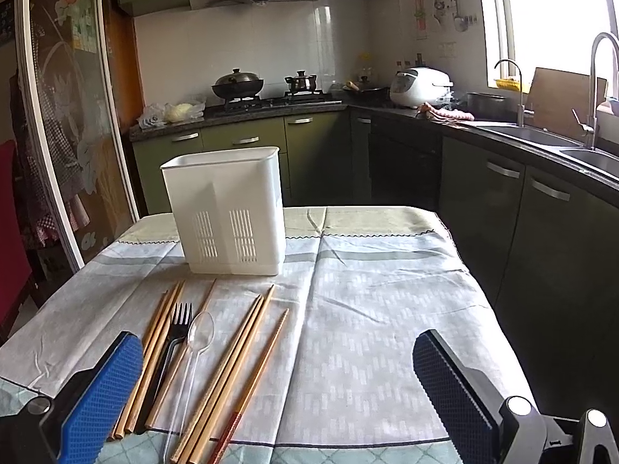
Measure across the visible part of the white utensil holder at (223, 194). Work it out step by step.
Physical size ≈ 14.1 cm
Edges: (174, 218), (282, 210)
Size in the image = √((282 − 174)² + (218 − 210)²) = 108 px
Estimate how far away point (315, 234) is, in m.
0.526
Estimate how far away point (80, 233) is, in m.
1.009
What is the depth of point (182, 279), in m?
0.449
